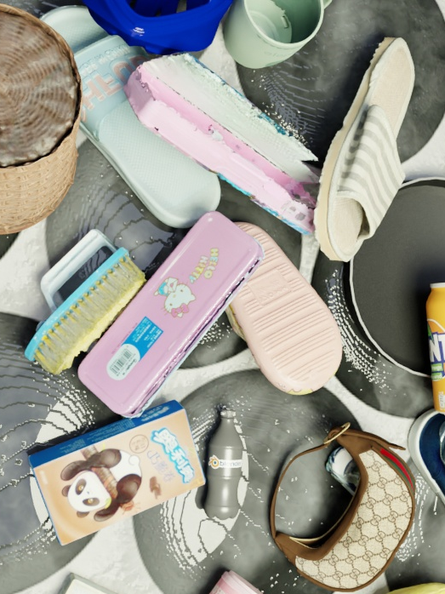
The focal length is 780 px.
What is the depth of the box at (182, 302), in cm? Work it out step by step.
Opposite edges: (240, 228), (100, 400)
Actual size across the view: about 21.4 cm
Apparent size = sqrt((240 - 100)^2 + (400 - 228)^2) = 222 px
Depth = focal length * actual size / apparent size = 780 * 21.4 / 222 = 75.2 cm
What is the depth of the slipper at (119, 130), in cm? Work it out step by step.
Opposite edges: (63, 7), (190, 227)
Actual size across the view: about 24.8 cm
Apparent size = sqrt((190 - 63)^2 + (227 - 7)^2) = 254 px
Depth = focal length * actual size / apparent size = 780 * 24.8 / 254 = 76.2 cm
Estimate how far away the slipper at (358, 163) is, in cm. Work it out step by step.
Opposite edges: (412, 57), (321, 249)
Actual size across the view: about 22.2 cm
Apparent size = sqrt((412 - 321)^2 + (249 - 57)^2) = 212 px
Depth = focal length * actual size / apparent size = 780 * 22.2 / 212 = 81.7 cm
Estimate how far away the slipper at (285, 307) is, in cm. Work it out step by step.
Opposite edges: (235, 223), (331, 377)
Actual size across the view: about 18.6 cm
Apparent size = sqrt((331 - 235)^2 + (377 - 223)^2) = 181 px
Depth = focal length * actual size / apparent size = 780 * 18.6 / 181 = 80.2 cm
